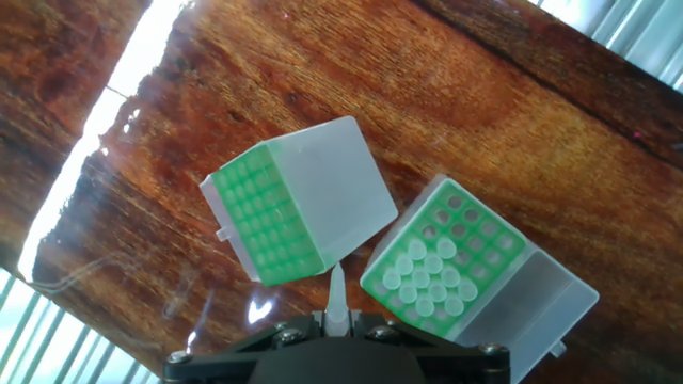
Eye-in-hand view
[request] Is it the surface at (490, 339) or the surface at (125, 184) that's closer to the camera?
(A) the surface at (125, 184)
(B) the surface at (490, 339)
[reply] B
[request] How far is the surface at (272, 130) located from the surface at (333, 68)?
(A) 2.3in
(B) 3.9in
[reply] B
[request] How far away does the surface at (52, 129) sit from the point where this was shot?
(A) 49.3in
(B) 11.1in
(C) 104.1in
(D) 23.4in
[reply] D
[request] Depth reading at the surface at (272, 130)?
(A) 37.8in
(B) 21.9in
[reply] B
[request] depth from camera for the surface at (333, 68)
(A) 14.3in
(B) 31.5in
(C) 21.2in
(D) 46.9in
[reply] C
